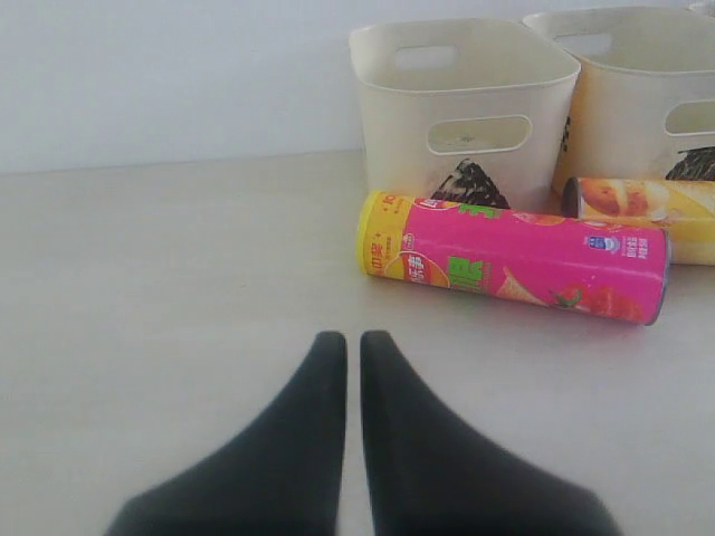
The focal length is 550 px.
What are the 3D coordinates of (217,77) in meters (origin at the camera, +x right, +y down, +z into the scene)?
(-0.160, -0.192, 0.641)

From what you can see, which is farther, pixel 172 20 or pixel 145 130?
pixel 145 130

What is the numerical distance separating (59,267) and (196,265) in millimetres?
125

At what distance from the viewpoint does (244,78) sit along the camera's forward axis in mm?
643

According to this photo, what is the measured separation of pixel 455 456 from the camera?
0.224 ft

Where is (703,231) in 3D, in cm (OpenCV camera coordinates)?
(26.2, -0.9, 41.9)

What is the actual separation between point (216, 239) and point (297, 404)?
0.460 meters

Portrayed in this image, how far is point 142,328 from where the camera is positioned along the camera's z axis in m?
0.419

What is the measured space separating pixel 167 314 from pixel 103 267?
10.6cm

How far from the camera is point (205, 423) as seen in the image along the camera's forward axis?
1.114 ft

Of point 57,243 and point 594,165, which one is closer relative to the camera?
point 594,165

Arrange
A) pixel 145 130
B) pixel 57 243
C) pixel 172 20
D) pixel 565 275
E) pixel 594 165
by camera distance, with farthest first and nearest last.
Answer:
pixel 145 130, pixel 172 20, pixel 57 243, pixel 594 165, pixel 565 275

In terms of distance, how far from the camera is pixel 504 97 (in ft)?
1.333

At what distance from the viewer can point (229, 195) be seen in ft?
1.991

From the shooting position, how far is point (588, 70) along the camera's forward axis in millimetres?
453

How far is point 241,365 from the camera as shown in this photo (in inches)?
14.95

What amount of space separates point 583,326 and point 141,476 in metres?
0.304

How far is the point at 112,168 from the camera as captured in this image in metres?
0.685

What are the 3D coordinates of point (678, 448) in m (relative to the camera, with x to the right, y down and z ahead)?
(0.180, 0.114, 0.309)

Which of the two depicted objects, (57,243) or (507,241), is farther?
(57,243)

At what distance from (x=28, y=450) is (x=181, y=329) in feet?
0.397

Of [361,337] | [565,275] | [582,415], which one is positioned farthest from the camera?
[565,275]

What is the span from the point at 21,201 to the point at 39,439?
0.372 metres
